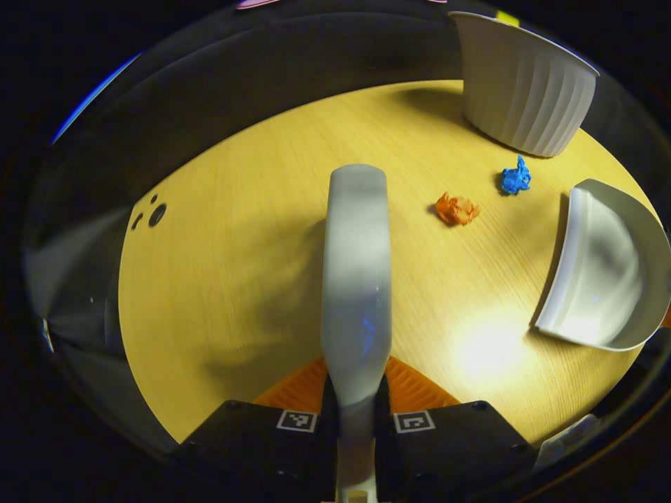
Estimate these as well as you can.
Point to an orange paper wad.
(x=456, y=207)
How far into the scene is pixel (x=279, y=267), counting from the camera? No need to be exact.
about 20 cm
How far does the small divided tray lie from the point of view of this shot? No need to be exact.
no small divided tray in view
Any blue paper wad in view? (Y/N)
Y
